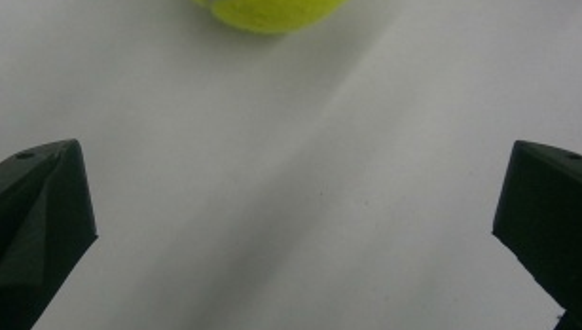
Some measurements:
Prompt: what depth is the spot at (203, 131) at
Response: 0.151 meters

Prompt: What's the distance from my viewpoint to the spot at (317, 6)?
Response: 0.121 meters

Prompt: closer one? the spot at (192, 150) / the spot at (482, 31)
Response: The spot at (192, 150)

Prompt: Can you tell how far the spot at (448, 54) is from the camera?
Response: 0.170 meters

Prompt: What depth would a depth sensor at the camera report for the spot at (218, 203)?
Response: 0.151 meters

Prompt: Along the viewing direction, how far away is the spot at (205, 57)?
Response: 0.151 meters

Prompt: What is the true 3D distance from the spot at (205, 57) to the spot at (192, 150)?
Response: 0.034 meters

